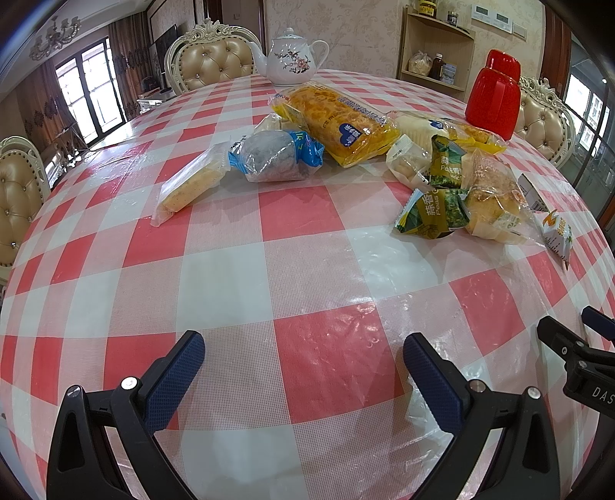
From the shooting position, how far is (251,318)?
0.399 feet

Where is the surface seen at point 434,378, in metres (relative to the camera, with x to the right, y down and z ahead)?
(0.051, 0.044, 0.075)

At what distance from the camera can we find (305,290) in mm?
132

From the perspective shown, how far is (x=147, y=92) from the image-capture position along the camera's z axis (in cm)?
262.1

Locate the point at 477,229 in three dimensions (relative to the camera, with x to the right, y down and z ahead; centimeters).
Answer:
(13.5, -2.9, 14.7)

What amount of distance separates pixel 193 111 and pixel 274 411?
0.506 m

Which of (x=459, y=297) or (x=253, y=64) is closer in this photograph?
(x=459, y=297)

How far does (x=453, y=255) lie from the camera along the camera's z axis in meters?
0.148

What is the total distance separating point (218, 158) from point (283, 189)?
0.060 m

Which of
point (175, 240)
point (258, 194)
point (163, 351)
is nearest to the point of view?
point (163, 351)

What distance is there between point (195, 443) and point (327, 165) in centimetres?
23.3

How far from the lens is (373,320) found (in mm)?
121

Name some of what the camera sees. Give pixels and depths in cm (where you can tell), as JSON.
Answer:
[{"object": "wrapped cake", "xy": [494, 202], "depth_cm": 12.9}, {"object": "red thermos", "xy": [494, 96]}, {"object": "wooden shelf", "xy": [434, 46]}, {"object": "red-and-white checked table", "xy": [308, 277], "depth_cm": 13.7}, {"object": "yellow bread pack", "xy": [338, 123], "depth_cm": 16.0}, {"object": "white floral teapot", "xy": [294, 58]}]

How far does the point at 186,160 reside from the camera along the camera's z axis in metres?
0.230

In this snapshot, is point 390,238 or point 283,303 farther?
point 390,238

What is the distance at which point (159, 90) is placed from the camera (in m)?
2.464

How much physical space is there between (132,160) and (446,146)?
38.8 centimetres

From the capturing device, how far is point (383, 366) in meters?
0.106
